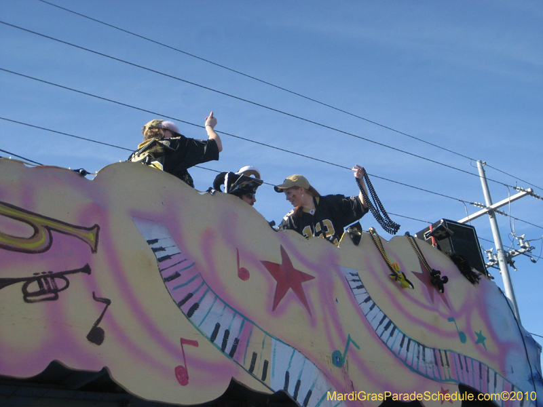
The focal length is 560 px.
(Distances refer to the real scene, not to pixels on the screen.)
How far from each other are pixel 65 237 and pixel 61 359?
29.0 inches

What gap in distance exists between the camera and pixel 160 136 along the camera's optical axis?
15.7 ft

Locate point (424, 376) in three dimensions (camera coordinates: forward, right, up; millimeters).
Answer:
(5211, 1415, -1603)

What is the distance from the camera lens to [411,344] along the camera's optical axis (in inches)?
207

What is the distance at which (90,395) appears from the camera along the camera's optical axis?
3.74m

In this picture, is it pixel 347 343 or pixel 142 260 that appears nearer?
pixel 142 260

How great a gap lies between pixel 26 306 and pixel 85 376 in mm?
631

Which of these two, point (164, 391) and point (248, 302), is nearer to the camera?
point (164, 391)

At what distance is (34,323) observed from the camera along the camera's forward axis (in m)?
3.14

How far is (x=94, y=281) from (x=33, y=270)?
364 mm

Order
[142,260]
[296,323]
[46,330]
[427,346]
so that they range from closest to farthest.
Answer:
[46,330], [142,260], [296,323], [427,346]

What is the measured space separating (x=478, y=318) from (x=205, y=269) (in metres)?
3.51

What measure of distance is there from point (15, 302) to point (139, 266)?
0.82 meters

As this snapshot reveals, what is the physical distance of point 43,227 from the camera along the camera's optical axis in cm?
339

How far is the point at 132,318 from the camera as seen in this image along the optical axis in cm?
353

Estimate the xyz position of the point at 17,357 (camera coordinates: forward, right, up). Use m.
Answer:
(3.01, -1.35, -0.82)

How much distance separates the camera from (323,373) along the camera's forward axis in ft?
14.5

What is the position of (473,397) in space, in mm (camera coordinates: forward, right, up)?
(5809, 2081, -2004)

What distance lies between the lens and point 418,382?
5.13 m

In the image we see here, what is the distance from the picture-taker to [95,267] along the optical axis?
350 cm

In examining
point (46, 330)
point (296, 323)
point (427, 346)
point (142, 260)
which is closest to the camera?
point (46, 330)

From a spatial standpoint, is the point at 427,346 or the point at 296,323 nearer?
the point at 296,323

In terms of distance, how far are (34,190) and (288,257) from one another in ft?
6.90
